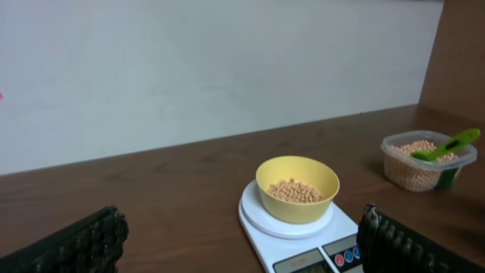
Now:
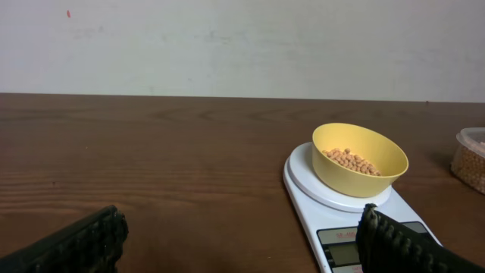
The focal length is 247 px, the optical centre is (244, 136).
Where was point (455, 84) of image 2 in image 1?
[378, 95]
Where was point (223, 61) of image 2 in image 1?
[170, 112]
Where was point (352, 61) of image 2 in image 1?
[288, 92]
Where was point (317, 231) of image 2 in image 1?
[273, 265]
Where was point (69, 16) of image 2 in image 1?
[2, 99]
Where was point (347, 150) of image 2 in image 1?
[292, 179]
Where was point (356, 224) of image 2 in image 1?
[307, 249]
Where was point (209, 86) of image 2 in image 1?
[160, 138]
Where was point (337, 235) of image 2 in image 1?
[291, 264]
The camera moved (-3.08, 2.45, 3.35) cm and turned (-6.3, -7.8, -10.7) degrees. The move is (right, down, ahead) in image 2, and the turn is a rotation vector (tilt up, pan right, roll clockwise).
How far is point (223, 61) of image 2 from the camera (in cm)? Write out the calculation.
In image 1: (170, 112)
Lens distortion: small
Corrected for the turn = (170, 112) rotated by (6.3, 7.8, 10.7) degrees = (212, 75)
Disparity in y = 75 - 61 = 14 px
Pixels from centre = 75 - 136 = -61 px
Depth = (focal length * move down - pixels from centre * move ahead) / disparity = (247 * 2.45 - (-61) * 3.35) / 14 = (605.15 - (-204.35)) / 14 = 809.5 / 14 = 57.8 cm
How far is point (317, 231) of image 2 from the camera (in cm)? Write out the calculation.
In image 1: (273, 265)
Lens distortion: small
Corrected for the turn = (273, 265) rotated by (6.3, 7.8, 10.7) degrees = (284, 240)
Disparity in x = 284 - 317 = -33 px
Pixels from centre = 284 - 244 = 40 px
Depth = (focal length * move right - pixels from centre * move ahead) / disparity = (247 * (-3.08) - 40 * 3.35) / (-33) = (-760.76 - 134) / (-33) = -894.76 / (-33) = 27.1 cm
